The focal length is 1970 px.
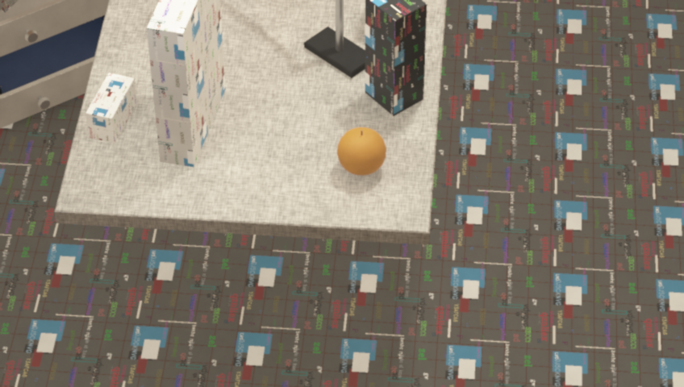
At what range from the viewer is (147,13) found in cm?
343.5

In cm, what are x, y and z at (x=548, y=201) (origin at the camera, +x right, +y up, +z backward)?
(44.0, -1.8, -418.9)

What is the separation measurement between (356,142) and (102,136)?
424mm

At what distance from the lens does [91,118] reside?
10.444 feet

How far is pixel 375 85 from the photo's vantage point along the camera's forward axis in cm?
324.9

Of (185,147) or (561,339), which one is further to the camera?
(561,339)

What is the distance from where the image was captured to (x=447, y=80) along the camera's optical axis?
4.46 meters

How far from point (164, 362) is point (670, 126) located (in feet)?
4.14

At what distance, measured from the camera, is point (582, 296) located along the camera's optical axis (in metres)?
4.00

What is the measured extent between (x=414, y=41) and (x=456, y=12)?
1474mm

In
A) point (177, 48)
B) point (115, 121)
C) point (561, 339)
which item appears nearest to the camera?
point (177, 48)

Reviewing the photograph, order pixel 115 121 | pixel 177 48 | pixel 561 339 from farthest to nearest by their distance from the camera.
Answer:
pixel 561 339, pixel 115 121, pixel 177 48

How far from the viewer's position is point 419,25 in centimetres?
314.8

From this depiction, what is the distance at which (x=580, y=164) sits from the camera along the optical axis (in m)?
4.27

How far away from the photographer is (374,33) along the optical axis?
124.87 inches

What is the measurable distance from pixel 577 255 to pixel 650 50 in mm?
674

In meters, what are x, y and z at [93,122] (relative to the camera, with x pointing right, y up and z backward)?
(-0.402, 0.114, -3.189)

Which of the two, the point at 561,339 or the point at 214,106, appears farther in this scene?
the point at 561,339

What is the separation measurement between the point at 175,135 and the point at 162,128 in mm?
24

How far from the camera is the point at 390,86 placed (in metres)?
3.21

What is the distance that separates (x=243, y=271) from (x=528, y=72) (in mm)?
872

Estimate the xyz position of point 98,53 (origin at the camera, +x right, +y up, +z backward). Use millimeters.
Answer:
(-415, 239, -3362)
